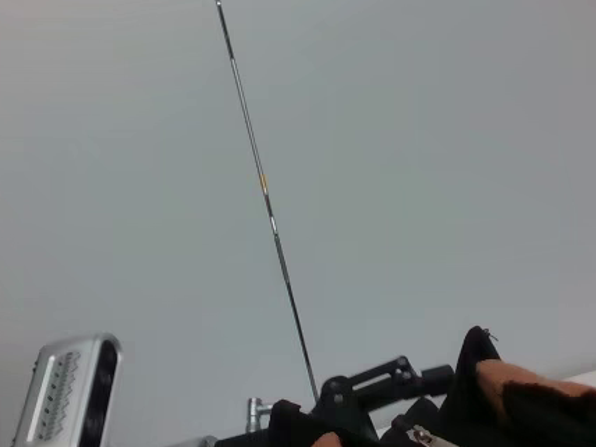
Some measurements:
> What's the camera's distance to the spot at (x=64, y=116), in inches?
31.8in
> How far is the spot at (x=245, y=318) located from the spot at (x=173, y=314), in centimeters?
7.1cm
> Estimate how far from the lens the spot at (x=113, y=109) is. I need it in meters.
0.809m
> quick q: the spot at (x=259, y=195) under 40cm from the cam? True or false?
False
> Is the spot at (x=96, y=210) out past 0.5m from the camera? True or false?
True
